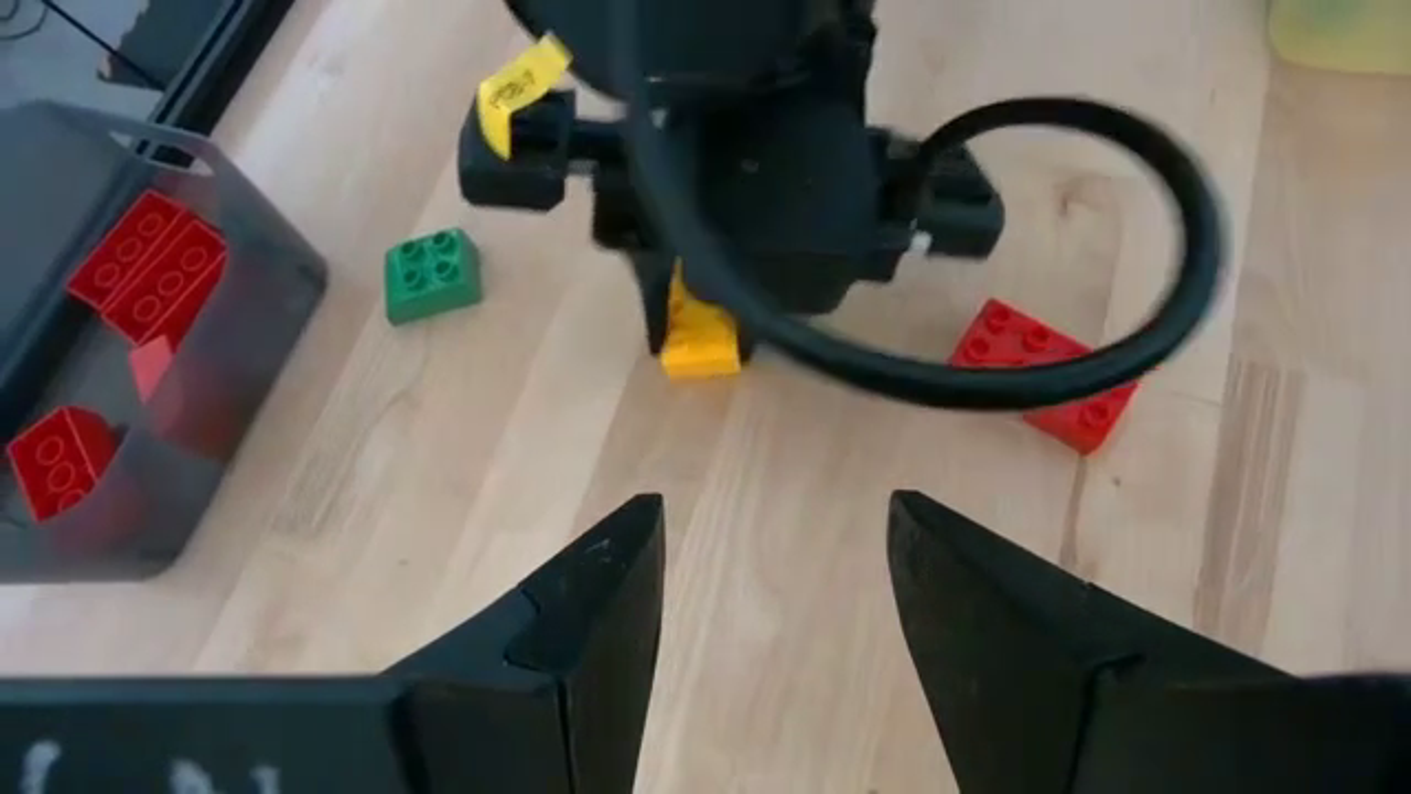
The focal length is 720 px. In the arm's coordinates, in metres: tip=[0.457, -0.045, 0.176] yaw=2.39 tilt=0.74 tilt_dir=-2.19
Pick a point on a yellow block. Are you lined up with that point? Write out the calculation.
Yellow block: at (1310, 40)
Where the gripper would land if it went straight down: (794, 627)
Gap right in the picture ≈ 0.236 m
Gap up in the picture ≈ 0.241 m
Picture right, in the arm's axes = (cos(yaw), sin(yaw)) = (cos(2.39), sin(2.39)) = (-0.731, 0.683)
Picture up, in the arm's axes = (-sin(yaw), cos(yaw)) = (-0.683, -0.731)
Move = gap right * picture right + gap up * picture up = 0.236 * (-0.731, 0.683) + 0.241 * (-0.683, -0.731) = (-0.337, -0.015) m
Target = tip + move = (0.457, -0.045) + (-0.337, -0.015) = (0.120, -0.060) m
Distance to move = sqrt((-0.337)^2 + (-0.015)^2) = 0.337 m
Lined up (within 0.02 m)? 0.337 >= 0.02, so no
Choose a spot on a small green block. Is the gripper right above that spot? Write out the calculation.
Small green block: at (433, 263)
Where the gripper would land if it went straight down: (794, 627)
Gap right in the picture ≈ -0.158 m
Gap up in the picture ≈ 0.160 m
Picture right, in the arm's axes = (cos(yaw), sin(yaw)) = (cos(2.39), sin(2.39)) = (-0.731, 0.683)
Picture up, in the arm's axes = (-sin(yaw), cos(yaw)) = (-0.683, -0.731)
Move = gap right * picture right + gap up * picture up = -0.158 * (-0.731, 0.683) + 0.160 * (-0.683, -0.731) = (0.006, -0.225) m
Target = tip + move = (0.457, -0.045) + (0.006, -0.225) = (0.463, -0.270) m
Distance to move = sqrt(0.006^2 + (-0.225)^2) = 0.225 m
Lined up (within 0.02 m)? 0.225 >= 0.02, so no
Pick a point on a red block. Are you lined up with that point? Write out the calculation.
Red block: at (60, 451)
Where the gripper would land if it went straight down: (794, 627)
Gap right in the picture ≈ -0.325 m
Gap up in the picture ≈ 0.077 m
Picture right, in the arm's axes = (cos(yaw), sin(yaw)) = (cos(2.39), sin(2.39)) = (-0.731, 0.683)
Picture up, in the arm's axes = (-sin(yaw), cos(yaw)) = (-0.683, -0.731)
Move = gap right * picture right + gap up * picture up = -0.325 * (-0.731, 0.683) + 0.077 * (-0.683, -0.731) = (0.185, -0.278) m
Target = tip + move = (0.457, -0.045) + (0.185, -0.278) = (0.642, -0.323) m
Distance to move = sqrt(0.185^2 + (-0.278)^2) = 0.334 m
Lined up (within 0.02 m)? 0.334 >= 0.02, so no
